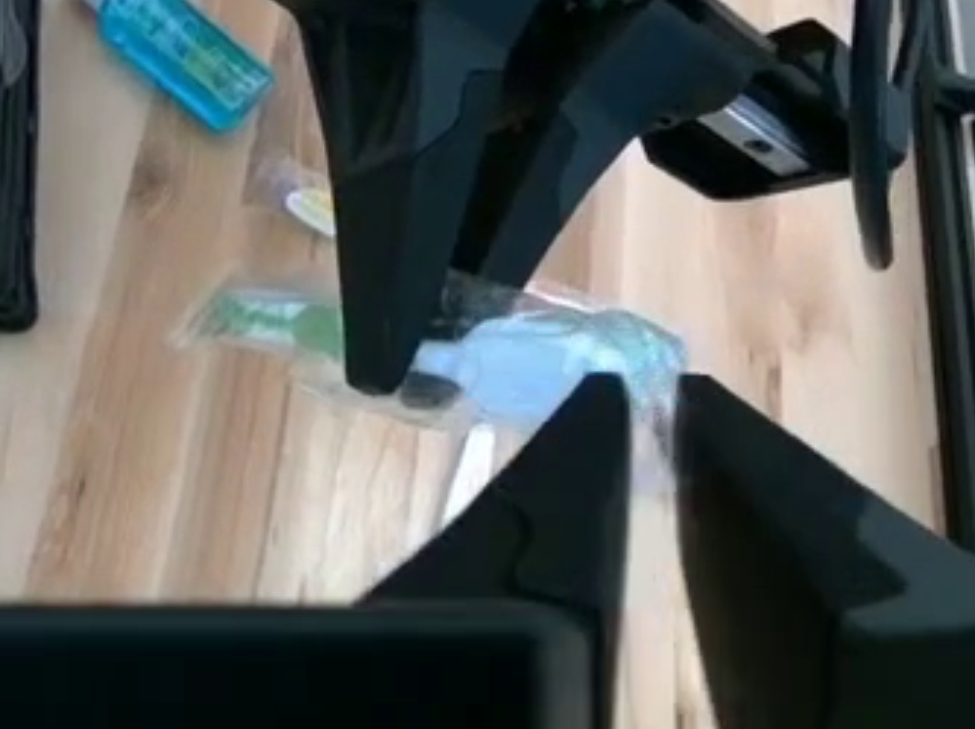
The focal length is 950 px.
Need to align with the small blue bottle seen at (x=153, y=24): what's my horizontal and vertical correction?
178 millimeters to the left, 6 millimeters up
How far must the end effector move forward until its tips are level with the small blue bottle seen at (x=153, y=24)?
Approximately 297 millimeters
